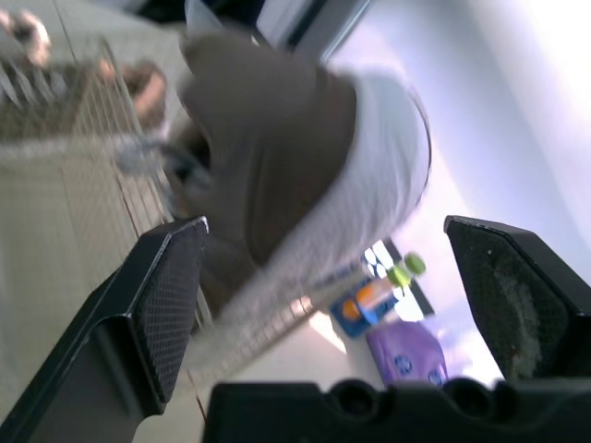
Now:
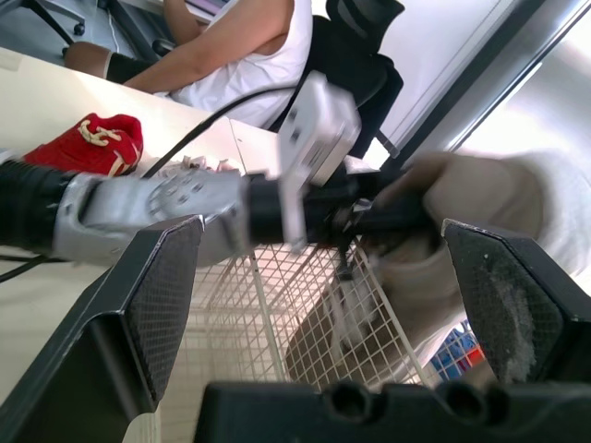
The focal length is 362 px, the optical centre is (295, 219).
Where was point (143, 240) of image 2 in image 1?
on the gripper
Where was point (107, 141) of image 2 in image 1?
out of view
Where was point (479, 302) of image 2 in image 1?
on the gripper
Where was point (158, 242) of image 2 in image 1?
on the gripper
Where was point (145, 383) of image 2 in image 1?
on the gripper
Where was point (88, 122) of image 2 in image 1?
out of view
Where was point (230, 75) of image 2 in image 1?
out of view
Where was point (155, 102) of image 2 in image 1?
out of view
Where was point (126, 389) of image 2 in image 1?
on the gripper
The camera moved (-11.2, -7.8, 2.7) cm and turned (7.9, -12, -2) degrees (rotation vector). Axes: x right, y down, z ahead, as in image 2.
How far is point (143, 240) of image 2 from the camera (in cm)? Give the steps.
Match in image 1: it moves with the camera, so can't triangulate
Depth ≈ 7.7 cm
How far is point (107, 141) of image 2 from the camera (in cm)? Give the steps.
Match in image 1: out of view, so can't triangulate
Depth ≈ 40.0 cm
